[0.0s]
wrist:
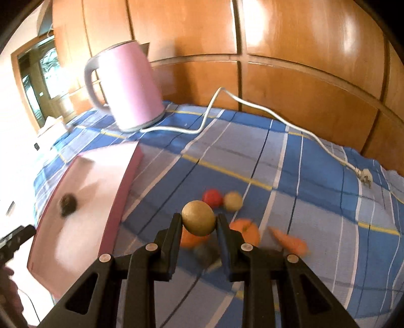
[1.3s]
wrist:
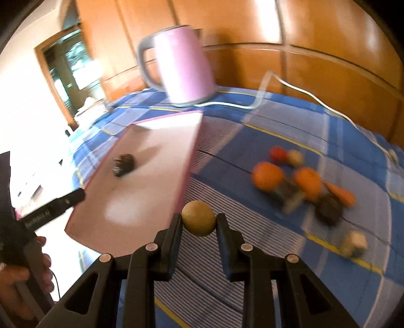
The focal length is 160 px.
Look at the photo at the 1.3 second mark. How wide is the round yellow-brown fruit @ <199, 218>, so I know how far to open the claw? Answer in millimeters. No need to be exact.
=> 24 mm
